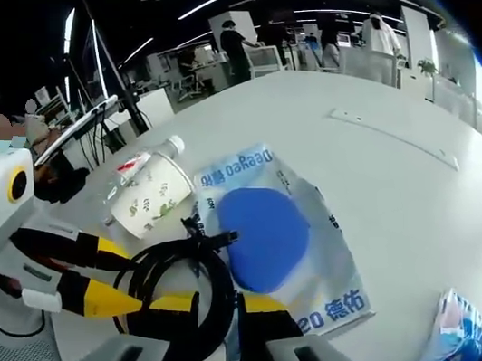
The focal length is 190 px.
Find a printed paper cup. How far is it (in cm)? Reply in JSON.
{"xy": [161, 185], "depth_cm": 18.1}
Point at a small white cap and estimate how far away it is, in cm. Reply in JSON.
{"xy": [175, 140], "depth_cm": 28.4}
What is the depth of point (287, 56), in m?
2.340
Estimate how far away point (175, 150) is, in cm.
28.5
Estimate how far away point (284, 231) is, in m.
0.150
